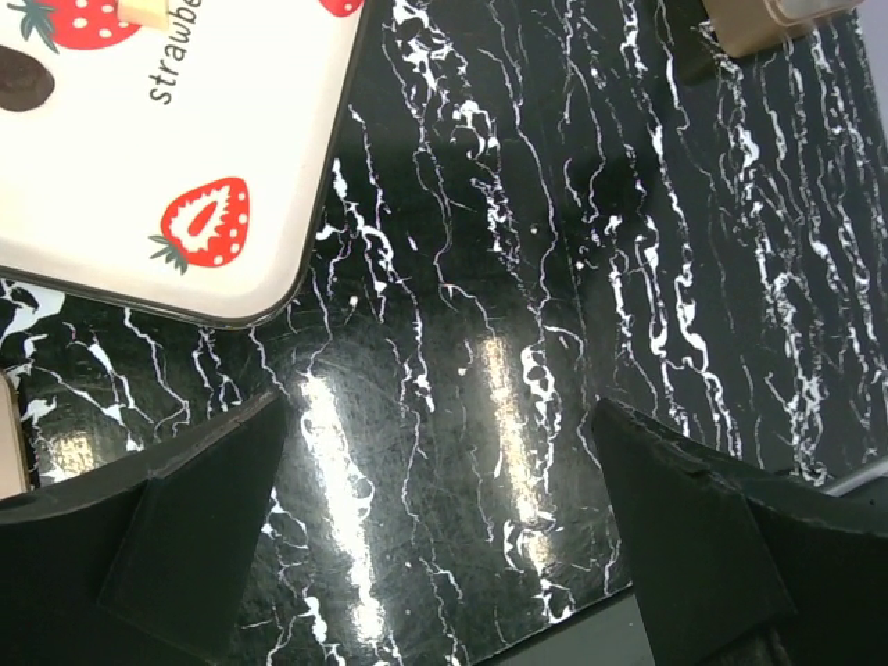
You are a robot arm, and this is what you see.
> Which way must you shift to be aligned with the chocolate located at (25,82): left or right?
left
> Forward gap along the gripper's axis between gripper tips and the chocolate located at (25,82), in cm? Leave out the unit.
20.0
